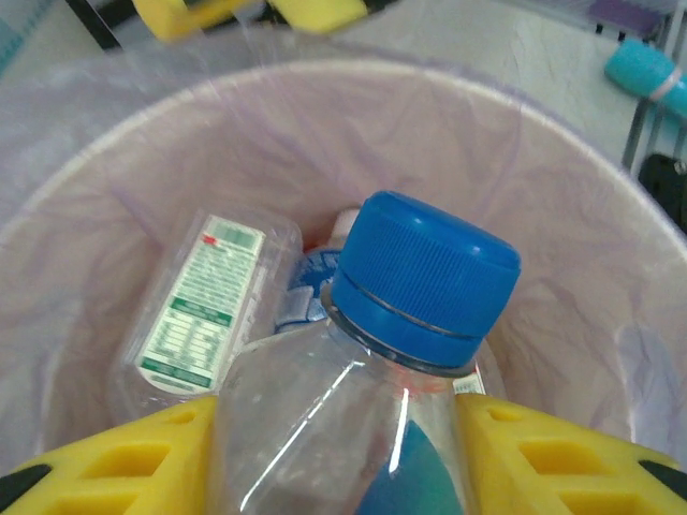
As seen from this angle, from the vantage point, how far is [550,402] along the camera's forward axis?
0.23 m

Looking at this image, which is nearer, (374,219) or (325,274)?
(374,219)

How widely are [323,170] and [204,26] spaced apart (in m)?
0.09

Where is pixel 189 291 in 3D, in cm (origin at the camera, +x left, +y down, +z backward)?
(6.3, 1.4, -17.9)

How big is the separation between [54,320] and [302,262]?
11.9cm

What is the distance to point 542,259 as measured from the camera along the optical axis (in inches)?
7.98

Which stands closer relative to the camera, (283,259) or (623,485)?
(623,485)

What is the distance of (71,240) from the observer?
15.7 cm

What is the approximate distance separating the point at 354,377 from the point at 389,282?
17 millimetres

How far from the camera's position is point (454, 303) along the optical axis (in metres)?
0.07

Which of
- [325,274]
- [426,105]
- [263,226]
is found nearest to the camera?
[426,105]

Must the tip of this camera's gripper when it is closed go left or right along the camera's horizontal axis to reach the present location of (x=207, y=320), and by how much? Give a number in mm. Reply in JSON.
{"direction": "left", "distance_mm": 55}

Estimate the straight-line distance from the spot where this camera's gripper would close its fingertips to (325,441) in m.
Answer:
0.03

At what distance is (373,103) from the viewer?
0.17 m

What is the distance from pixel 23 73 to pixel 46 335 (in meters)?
0.48

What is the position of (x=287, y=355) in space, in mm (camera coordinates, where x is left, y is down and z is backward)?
(9, 18, -78)

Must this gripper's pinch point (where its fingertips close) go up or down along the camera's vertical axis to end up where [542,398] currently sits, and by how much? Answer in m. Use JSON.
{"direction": "down", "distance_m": 0.044}

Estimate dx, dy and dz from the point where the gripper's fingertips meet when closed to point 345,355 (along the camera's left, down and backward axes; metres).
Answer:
(-0.001, -0.018, 0.019)

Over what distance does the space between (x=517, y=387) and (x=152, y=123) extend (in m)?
0.25

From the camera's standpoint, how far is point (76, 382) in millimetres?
187

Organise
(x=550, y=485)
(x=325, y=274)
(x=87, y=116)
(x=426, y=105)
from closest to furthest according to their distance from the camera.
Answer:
(x=550, y=485) → (x=87, y=116) → (x=426, y=105) → (x=325, y=274)

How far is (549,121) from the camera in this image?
0.15m

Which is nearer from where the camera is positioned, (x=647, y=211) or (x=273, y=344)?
(x=273, y=344)

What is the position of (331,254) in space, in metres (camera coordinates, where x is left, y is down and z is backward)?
(0.003, -0.002, -0.233)

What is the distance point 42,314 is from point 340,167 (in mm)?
145

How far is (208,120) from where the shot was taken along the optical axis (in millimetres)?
161

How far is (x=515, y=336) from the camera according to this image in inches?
10.18
